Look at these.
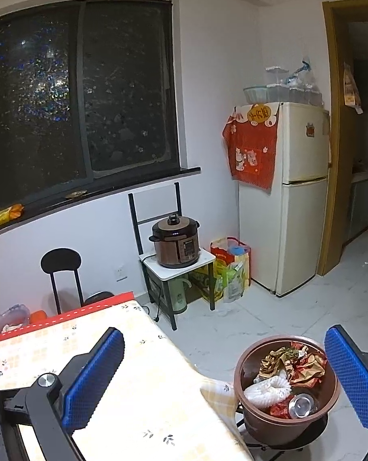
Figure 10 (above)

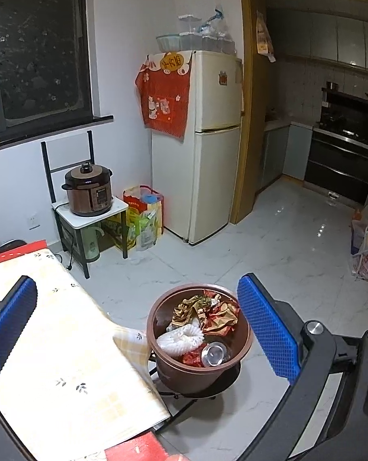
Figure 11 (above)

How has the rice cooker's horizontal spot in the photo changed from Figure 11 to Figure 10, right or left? Right
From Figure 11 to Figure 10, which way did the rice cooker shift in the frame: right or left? Right
